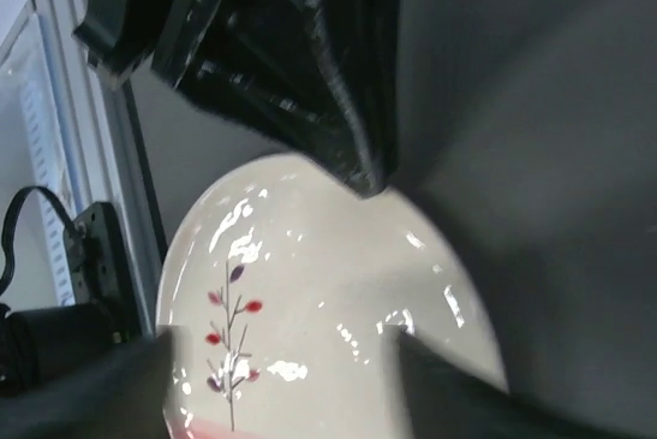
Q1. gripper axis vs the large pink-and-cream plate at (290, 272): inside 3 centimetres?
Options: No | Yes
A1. No

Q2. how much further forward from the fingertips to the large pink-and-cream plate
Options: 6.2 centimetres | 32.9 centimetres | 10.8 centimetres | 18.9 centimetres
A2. 6.2 centimetres

